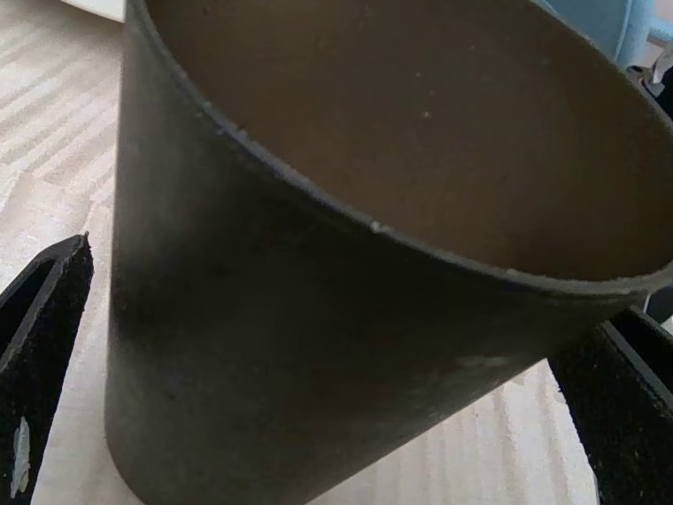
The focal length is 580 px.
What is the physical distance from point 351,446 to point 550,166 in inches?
3.34

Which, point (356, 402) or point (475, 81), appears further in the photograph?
point (475, 81)

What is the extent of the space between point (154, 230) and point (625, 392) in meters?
0.10

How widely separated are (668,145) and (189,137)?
10.2 centimetres

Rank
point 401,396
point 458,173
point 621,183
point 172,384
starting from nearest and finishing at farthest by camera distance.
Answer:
1. point 401,396
2. point 172,384
3. point 621,183
4. point 458,173

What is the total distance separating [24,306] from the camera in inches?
5.33

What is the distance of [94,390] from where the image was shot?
159 mm

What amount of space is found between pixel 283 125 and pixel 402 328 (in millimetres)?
106

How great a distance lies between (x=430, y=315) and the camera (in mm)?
75

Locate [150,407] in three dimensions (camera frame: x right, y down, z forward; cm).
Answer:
(-3.8, 3.1, 11.2)

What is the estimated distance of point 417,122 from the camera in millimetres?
169

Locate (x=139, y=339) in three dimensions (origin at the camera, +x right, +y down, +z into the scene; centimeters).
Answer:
(-4.1, 1.8, 11.7)

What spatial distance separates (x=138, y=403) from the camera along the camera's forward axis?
0.379ft

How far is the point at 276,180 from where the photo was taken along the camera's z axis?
7.3 cm

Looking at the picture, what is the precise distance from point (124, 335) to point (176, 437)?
2.8cm

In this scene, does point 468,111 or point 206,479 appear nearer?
point 206,479

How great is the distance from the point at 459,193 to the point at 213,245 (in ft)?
0.32

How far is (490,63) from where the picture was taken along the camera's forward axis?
0.16m

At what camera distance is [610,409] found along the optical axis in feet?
0.44

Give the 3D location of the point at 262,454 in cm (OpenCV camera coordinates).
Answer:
(-1.6, 4.3, 12.0)

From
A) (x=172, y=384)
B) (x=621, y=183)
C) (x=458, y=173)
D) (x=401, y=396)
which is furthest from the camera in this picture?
(x=458, y=173)

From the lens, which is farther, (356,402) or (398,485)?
(398,485)

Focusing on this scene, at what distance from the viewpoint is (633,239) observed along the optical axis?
0.13 m
